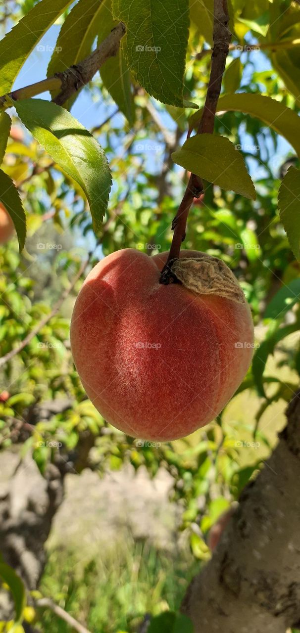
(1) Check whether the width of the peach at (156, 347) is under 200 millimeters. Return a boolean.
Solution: True
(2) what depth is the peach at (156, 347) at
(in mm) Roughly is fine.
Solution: 306 millimeters.
